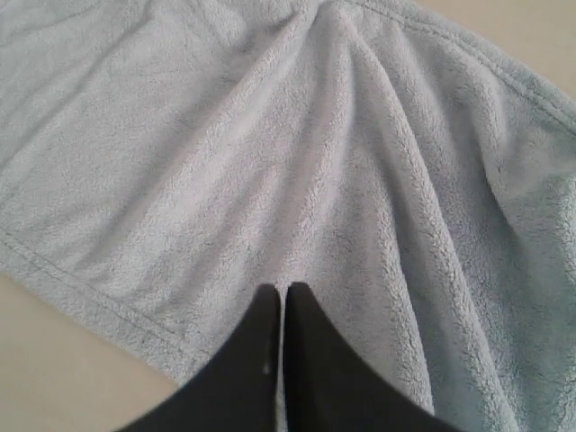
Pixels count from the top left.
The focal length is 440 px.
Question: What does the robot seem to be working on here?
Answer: It seems to be handling a cloth, perhaps to grasp, smooth or fold it.

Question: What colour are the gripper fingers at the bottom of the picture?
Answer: The gripper fingers are black.

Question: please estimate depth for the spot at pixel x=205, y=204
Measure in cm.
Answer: around 32.6 cm

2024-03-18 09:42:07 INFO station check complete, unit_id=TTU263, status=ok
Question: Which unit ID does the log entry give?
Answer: TTU263

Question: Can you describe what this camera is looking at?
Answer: A soft, pale grey cloth with stitched edges lies in loose folds and fills most of the view. It rests on a plain beige surface that shows at the corners. Two dark, pointed gripper fingers reach in from the bottom edge.

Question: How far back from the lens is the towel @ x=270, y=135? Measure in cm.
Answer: around 34.7 cm

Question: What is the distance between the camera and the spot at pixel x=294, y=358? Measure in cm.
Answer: around 9.2 cm

